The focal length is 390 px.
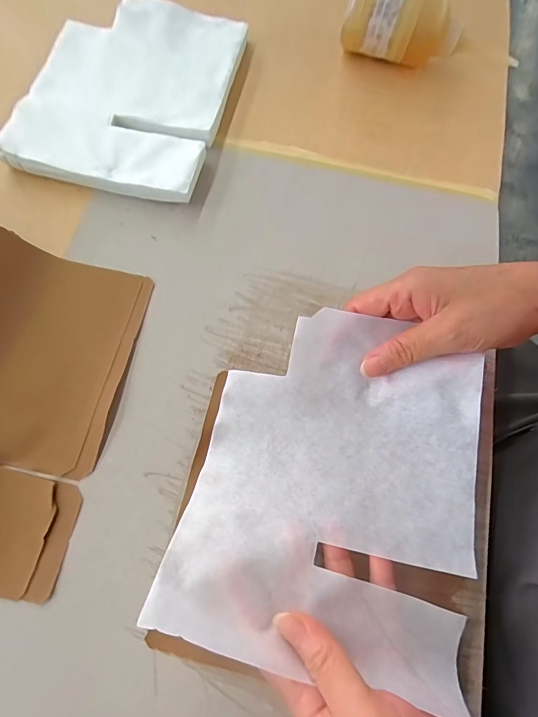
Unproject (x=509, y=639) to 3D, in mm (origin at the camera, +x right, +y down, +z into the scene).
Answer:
(155, 182, 242)

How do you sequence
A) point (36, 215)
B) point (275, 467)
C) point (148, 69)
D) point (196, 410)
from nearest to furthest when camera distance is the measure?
point (275, 467)
point (196, 410)
point (36, 215)
point (148, 69)

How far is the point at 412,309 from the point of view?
0.265 m

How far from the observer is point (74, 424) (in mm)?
273

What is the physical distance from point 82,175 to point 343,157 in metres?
0.235

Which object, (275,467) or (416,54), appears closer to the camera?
(275,467)

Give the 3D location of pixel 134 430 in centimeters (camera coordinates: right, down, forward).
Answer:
(-9.8, 5.3, 27.7)

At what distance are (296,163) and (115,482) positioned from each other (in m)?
0.322

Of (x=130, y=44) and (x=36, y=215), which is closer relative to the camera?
(x=36, y=215)

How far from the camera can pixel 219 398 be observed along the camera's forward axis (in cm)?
28.9

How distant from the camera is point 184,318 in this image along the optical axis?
1.039 ft

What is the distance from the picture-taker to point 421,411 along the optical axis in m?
0.263

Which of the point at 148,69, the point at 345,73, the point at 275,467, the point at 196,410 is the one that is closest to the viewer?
the point at 275,467

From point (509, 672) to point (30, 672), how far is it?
0.966 feet

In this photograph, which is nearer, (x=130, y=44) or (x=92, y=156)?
(x=92, y=156)

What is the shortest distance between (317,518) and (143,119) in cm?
37.4

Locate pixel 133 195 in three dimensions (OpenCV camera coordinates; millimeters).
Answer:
(-119, -139, 353)

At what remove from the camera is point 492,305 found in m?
0.240

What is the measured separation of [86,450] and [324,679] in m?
0.202

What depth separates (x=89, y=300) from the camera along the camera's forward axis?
31.5 centimetres

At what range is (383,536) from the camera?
22.9cm

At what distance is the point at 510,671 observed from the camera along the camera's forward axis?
0.762ft

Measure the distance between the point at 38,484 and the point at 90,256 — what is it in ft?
0.608
